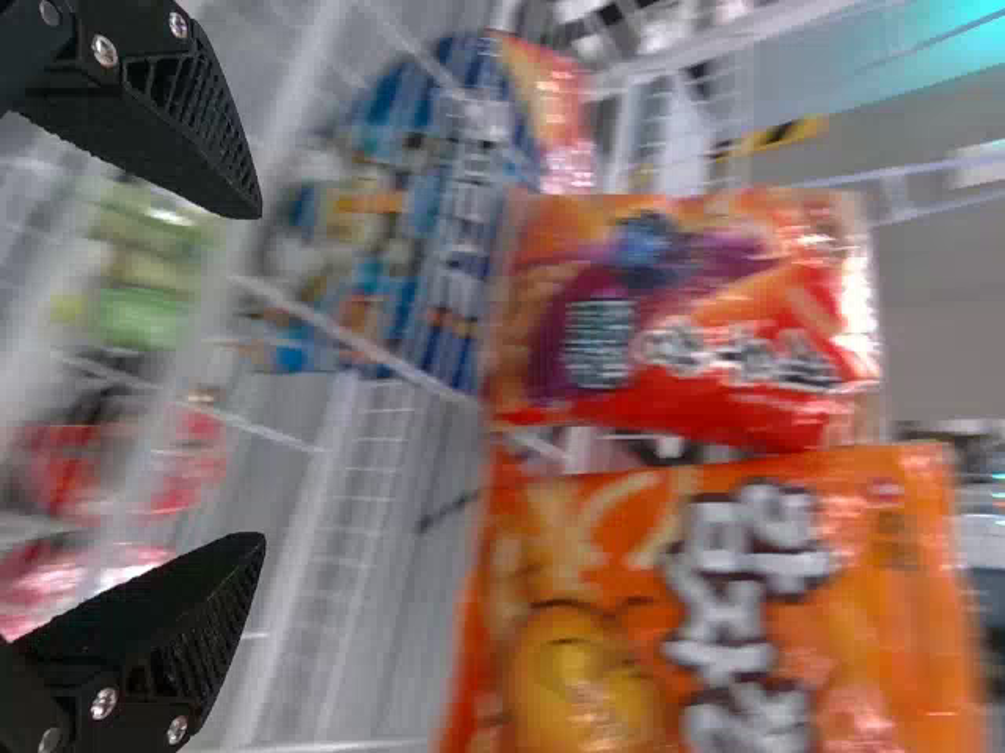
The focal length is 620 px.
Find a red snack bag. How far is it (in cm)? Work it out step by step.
Location: (707, 317)
Edge pixels: (498, 297), (874, 327)
Apparent size = √((874 - 498)² + (327 - 297)²) = 377 px
True size ≈ 19.6 cm
Distance from the camera = focal length × true size / apparent size = 620 × 19.6 / 377 = 32.2 cm
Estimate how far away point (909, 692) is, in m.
0.232
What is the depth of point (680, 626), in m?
0.261
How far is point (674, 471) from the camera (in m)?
0.297
